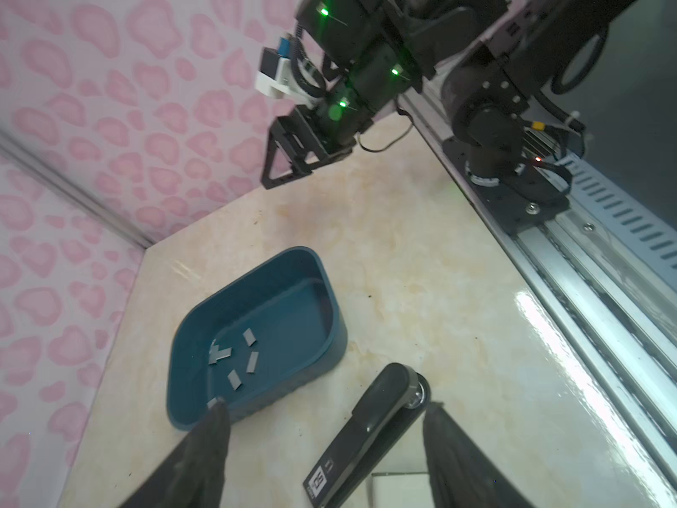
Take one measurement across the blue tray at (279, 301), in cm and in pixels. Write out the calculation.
Real size ≈ 24.4 cm
Opposite edges: (167, 390), (333, 295)
Apparent size = √((333 − 167)² + (390 − 295)²) = 191 px
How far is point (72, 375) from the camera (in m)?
0.536
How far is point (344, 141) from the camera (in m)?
0.345
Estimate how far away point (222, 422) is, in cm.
8.6
